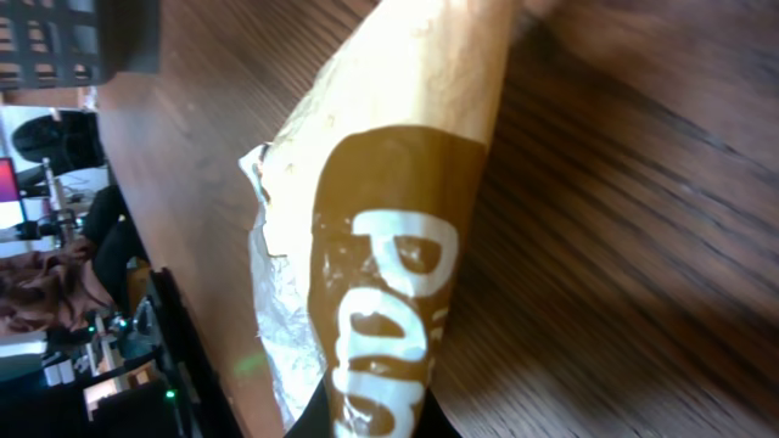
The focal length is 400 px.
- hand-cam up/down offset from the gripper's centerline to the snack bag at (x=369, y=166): up by 5 cm
